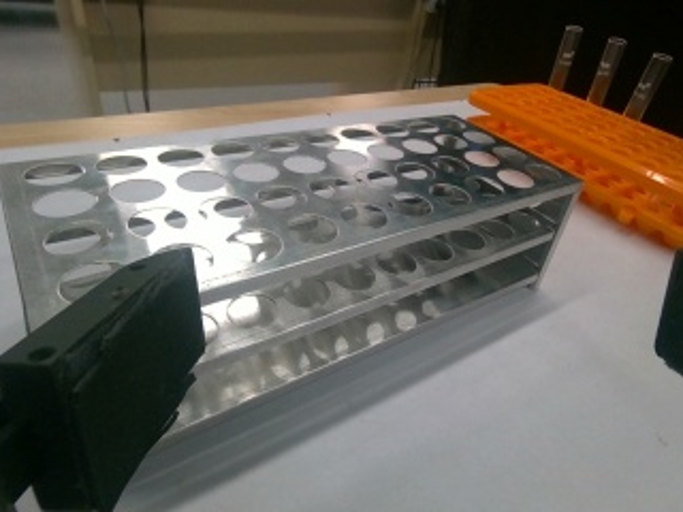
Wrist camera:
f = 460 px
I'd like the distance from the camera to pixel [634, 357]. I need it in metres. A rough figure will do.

~0.24 metres.

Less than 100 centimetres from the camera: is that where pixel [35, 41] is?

No.

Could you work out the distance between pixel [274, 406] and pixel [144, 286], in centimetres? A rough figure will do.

~13 centimetres.

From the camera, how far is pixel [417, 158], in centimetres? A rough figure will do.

~23 centimetres.

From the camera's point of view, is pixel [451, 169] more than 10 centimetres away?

Yes.

